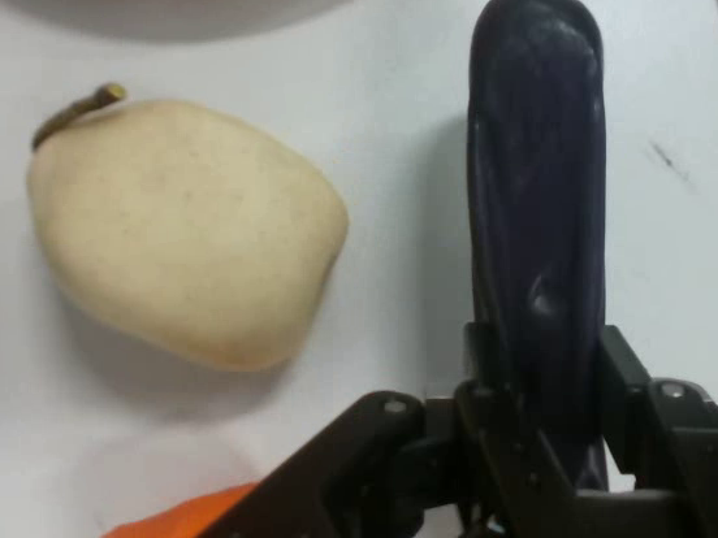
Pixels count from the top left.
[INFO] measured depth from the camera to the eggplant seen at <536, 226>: 6.9 inches.
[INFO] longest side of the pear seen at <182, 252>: 3.4 inches.
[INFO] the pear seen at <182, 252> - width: 2.4 inches.
